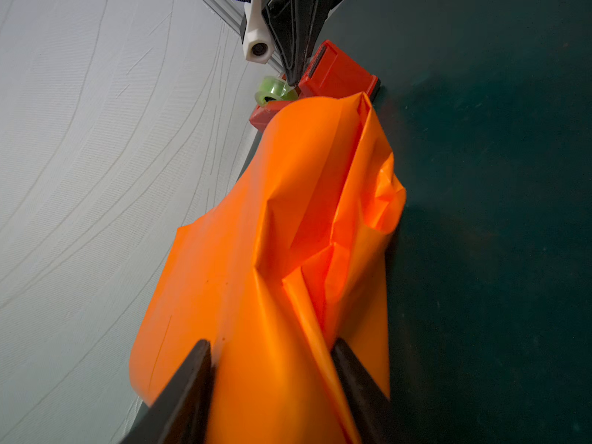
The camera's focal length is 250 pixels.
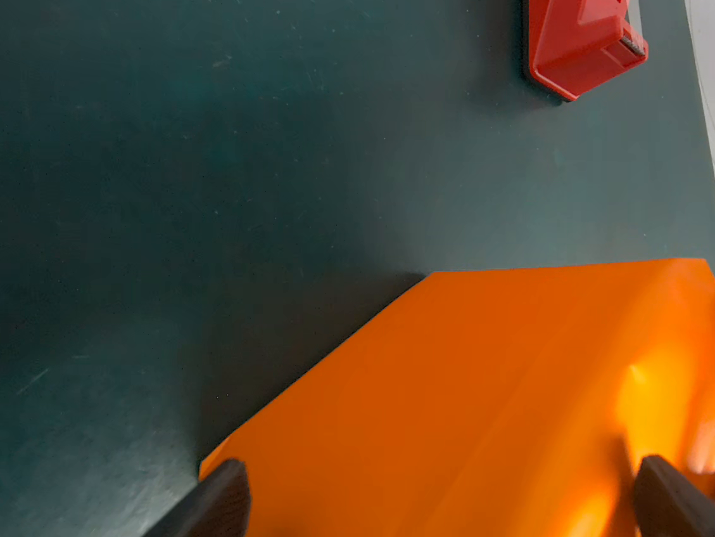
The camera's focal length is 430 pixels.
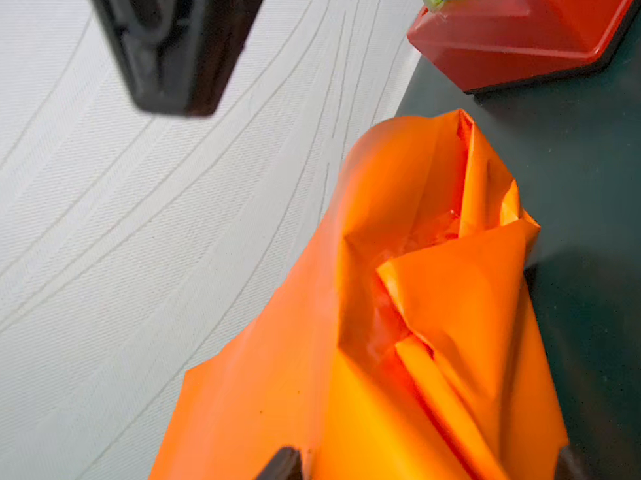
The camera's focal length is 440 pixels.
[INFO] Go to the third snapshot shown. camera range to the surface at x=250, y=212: 53cm.
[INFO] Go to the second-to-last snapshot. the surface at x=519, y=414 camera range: 10cm.
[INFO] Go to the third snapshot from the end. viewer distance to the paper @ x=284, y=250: 8cm.
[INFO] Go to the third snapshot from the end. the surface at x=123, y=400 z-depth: 41cm.
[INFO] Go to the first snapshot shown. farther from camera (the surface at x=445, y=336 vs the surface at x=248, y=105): The surface at x=248, y=105.
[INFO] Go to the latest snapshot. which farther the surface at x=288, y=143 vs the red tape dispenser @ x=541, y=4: The surface at x=288, y=143.
